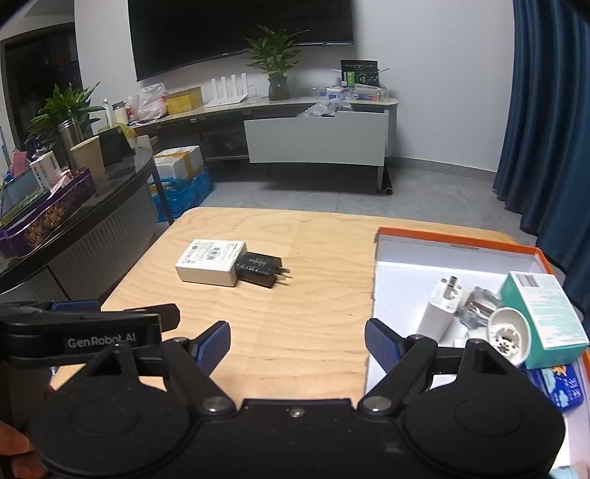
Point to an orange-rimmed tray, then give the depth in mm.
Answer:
[406,258], 308 mm

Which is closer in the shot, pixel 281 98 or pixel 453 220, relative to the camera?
pixel 453 220

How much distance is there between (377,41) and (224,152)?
39.87 inches

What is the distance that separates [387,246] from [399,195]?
3.462 feet

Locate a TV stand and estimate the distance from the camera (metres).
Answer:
[317,136], 1.029 metres

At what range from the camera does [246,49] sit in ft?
3.693

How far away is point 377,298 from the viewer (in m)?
0.280

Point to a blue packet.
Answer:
(564, 387)

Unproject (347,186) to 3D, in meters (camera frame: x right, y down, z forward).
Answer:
(0.246, -0.367, 1.323)

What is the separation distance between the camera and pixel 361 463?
3.8 centimetres

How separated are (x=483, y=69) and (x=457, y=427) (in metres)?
1.694

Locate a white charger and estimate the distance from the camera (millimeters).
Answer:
(439, 313), 205 millimeters

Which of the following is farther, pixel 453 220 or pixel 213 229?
pixel 453 220

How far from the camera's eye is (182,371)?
0.069 metres

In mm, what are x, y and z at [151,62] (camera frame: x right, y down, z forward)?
(-926, -1247, 1218)

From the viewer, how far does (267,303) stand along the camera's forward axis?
290 mm

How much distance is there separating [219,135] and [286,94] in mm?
400

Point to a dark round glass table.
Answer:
(111, 188)

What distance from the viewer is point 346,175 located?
1.416m

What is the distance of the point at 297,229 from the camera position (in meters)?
0.391

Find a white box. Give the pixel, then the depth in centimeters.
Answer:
[212, 261], 31.0 centimeters

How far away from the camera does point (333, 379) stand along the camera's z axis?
0.217 m

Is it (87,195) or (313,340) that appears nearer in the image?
(313,340)
